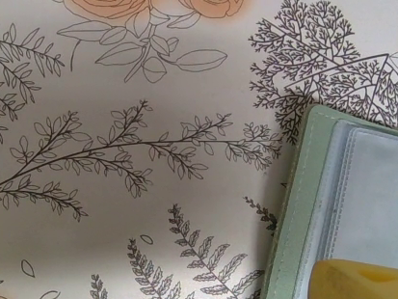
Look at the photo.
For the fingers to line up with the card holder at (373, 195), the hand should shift 8.4 centimeters right.
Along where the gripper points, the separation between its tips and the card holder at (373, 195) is 4.7 centimeters.
